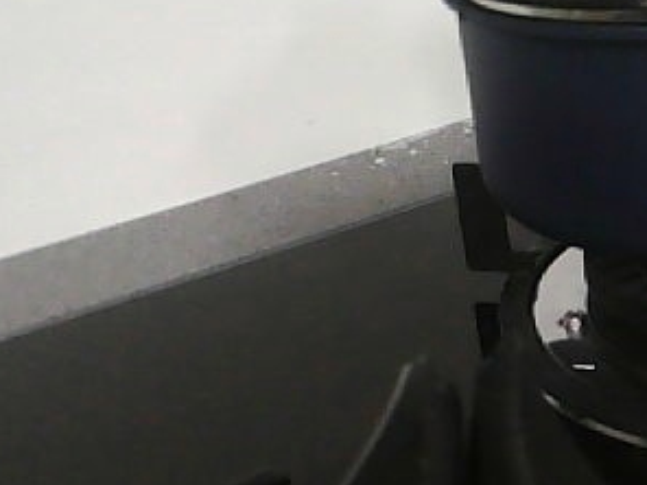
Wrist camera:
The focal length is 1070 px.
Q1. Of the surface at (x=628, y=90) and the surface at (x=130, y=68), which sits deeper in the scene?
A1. surface at (x=130, y=68)

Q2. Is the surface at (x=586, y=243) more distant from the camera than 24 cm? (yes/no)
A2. Yes

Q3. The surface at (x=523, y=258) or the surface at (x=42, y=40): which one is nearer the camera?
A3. surface at (x=523, y=258)

